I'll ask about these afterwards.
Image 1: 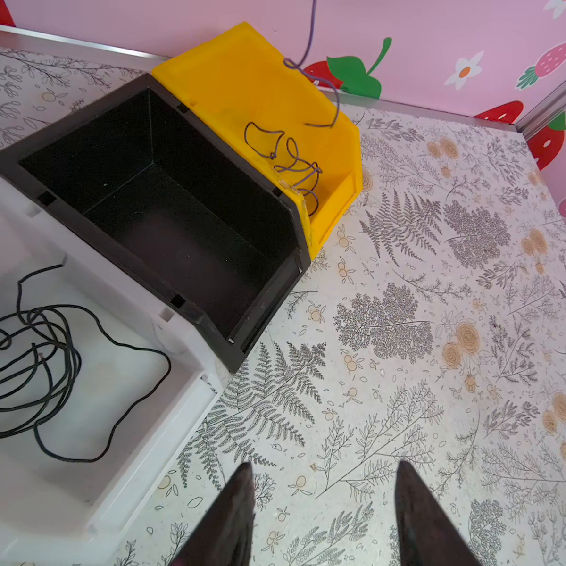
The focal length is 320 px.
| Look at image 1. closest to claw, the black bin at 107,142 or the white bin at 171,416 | the white bin |
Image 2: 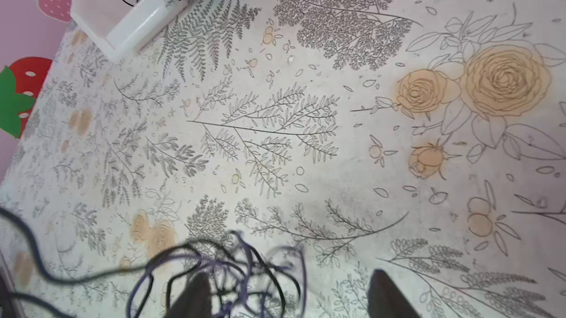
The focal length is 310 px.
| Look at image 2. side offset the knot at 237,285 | left: 3.7 centimeters |
